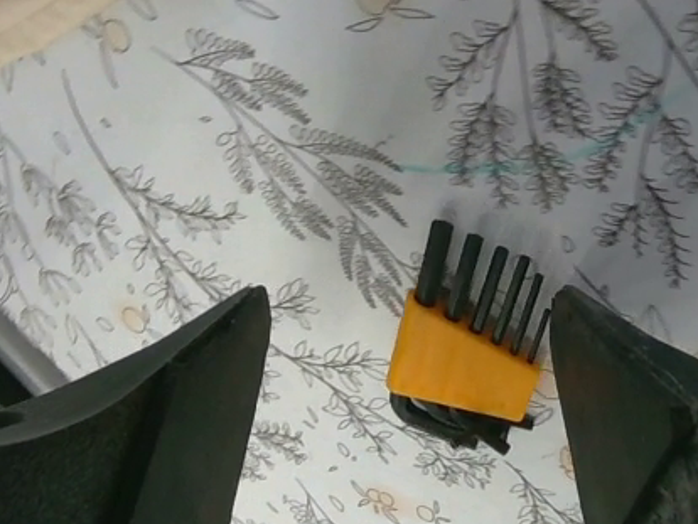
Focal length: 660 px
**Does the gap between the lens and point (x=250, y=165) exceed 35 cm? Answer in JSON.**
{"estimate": false}

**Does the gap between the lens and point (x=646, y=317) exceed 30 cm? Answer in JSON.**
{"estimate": false}

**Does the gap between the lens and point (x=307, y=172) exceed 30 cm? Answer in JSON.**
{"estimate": false}

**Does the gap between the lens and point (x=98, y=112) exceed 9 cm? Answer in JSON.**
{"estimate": true}

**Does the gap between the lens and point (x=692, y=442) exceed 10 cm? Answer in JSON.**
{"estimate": false}

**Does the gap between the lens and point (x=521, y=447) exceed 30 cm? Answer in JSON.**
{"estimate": false}

